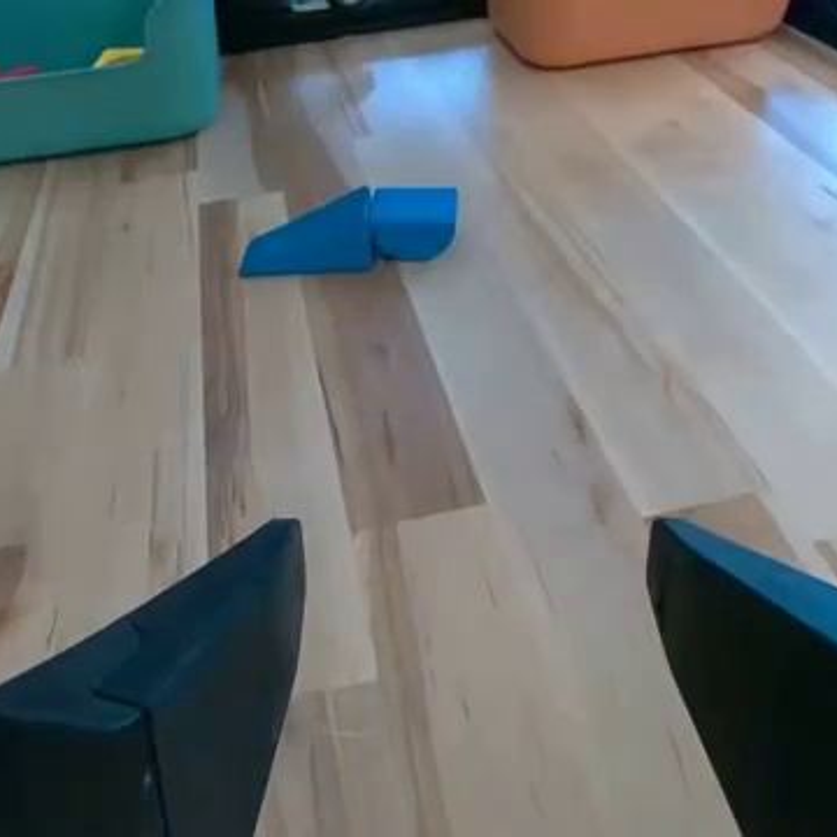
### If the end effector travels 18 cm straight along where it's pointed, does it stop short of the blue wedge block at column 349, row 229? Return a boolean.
true

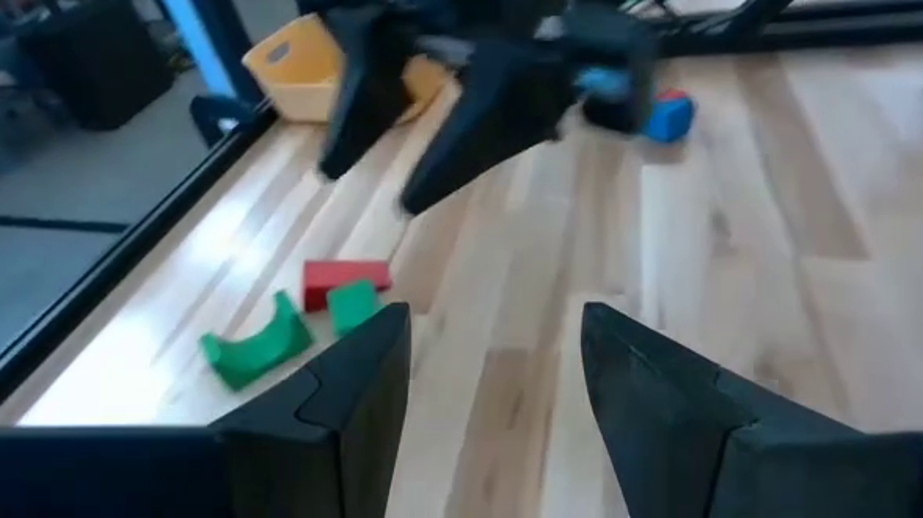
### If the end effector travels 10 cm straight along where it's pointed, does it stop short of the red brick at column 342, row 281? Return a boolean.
true

